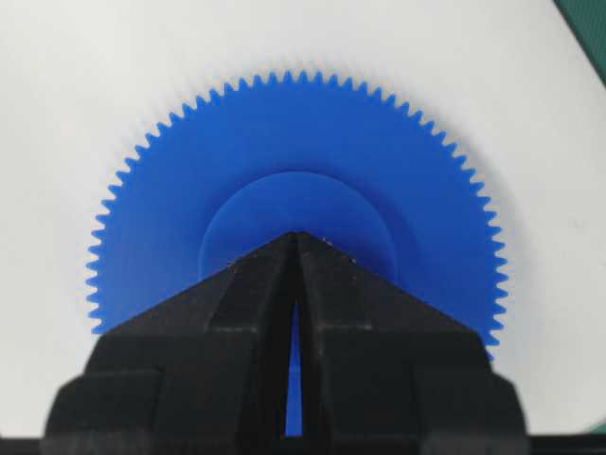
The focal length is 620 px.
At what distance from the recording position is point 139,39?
0.198m

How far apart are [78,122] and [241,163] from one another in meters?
0.061

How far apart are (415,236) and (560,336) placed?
6.2 cm

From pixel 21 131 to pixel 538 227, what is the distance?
16.6cm

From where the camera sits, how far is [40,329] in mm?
193

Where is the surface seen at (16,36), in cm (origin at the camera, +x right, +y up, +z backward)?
(-9.2, 6.5, -19.9)

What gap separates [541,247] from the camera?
0.187m

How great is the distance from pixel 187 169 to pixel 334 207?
0.044m

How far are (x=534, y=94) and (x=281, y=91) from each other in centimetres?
7.8

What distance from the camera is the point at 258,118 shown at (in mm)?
176

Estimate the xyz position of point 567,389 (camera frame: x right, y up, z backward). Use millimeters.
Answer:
(80, -45, -183)

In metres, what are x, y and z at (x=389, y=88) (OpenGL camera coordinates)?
(0.028, 0.046, -0.191)

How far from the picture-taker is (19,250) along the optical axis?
196 millimetres

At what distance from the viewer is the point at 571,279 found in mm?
186

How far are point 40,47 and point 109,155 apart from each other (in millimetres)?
43

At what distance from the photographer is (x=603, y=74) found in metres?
0.184

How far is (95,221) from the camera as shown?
19.3 centimetres

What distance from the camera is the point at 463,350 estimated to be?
81 mm
